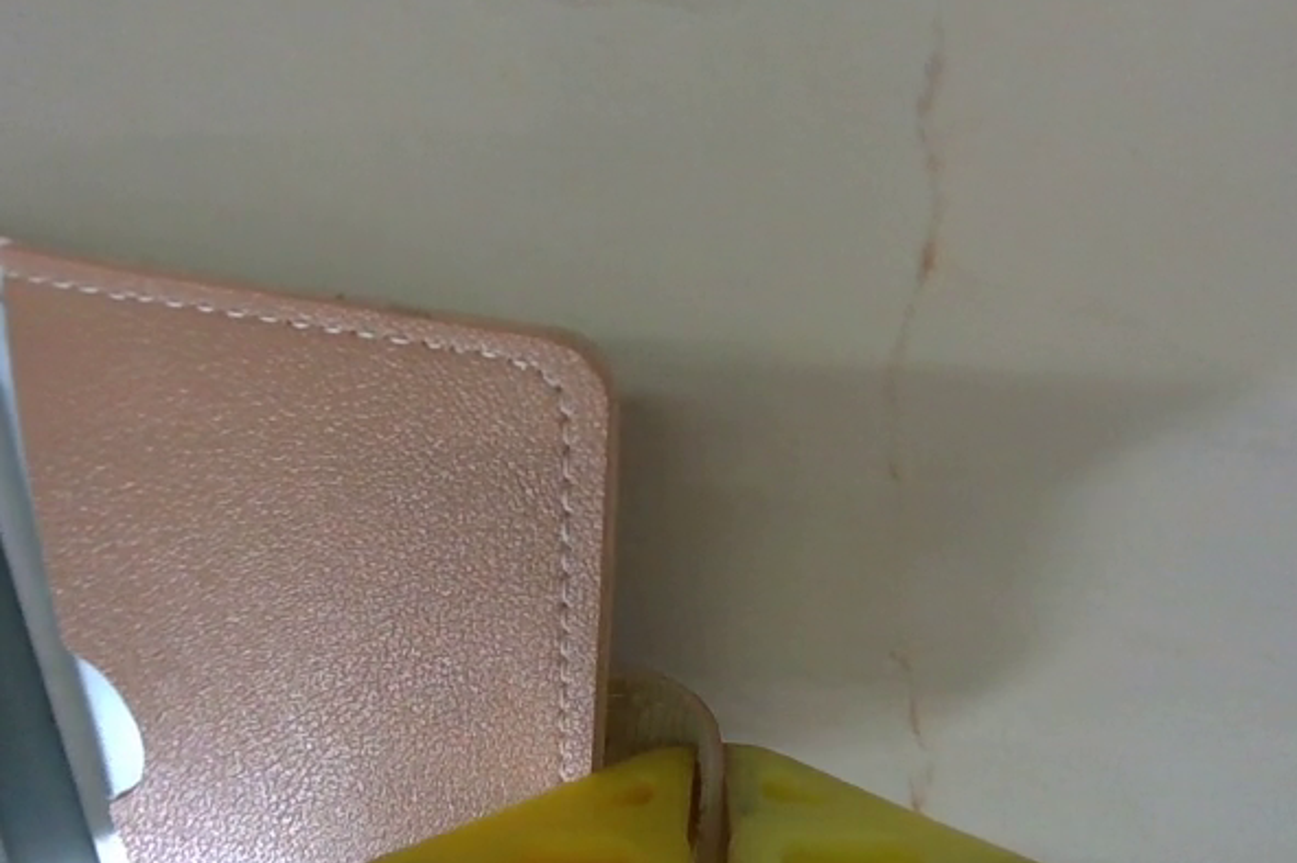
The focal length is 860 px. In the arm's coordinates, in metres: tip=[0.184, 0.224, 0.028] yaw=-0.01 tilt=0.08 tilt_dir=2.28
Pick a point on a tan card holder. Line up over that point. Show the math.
Tan card holder: at (323, 515)
Spot straight below the gripper: (715, 710)
Offset right in the image ≈ -0.036 m
Offset up in the image ≈ 0.034 m
Image right, in the arm's axes = (cos(yaw), sin(yaw)) = (cos(-0.01), sin(-0.01)) = (1.000, -0.010)
Image up, in the arm's axes = (-sin(yaw), cos(yaw)) = (0.010, 1.000)
Move = offset right * image right + offset up * image up = -0.036 * (1.000, -0.010) + 0.034 * (0.010, 1.000) = (-0.036, 0.034) m
Target = tip + move = (0.184, 0.224) + (-0.036, 0.034) = (0.148, 0.258) m
Distance to move = sqrt((-0.036)^2 + 0.034^2) = 0.050 m
Already lined up (within 0.02 m)? 0.050 >= 0.02, so no
